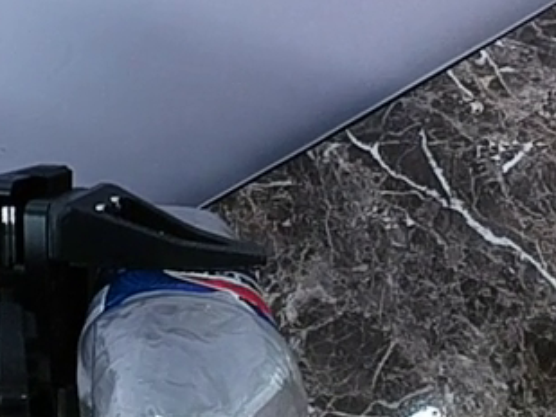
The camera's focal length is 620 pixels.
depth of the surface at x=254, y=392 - 0.130 m
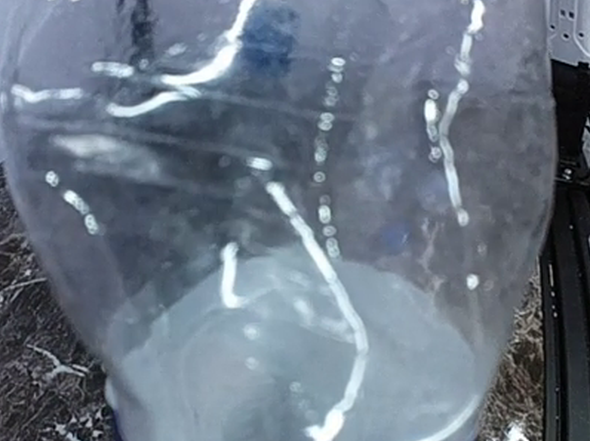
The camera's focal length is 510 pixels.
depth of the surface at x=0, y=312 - 0.416 m
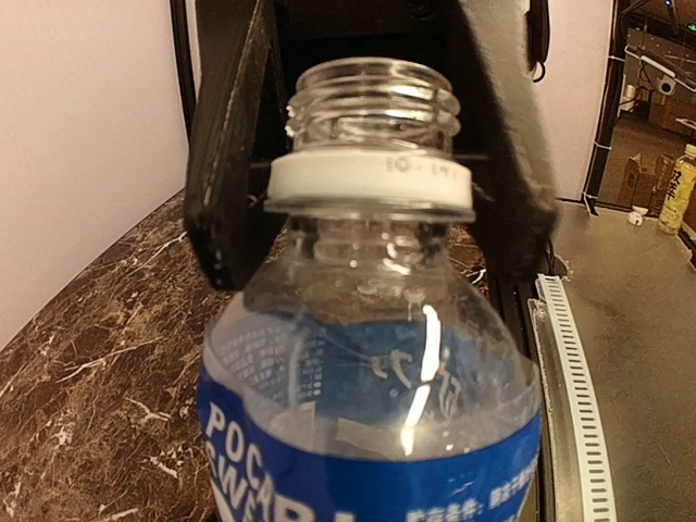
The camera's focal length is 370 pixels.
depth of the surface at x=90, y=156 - 0.606 m
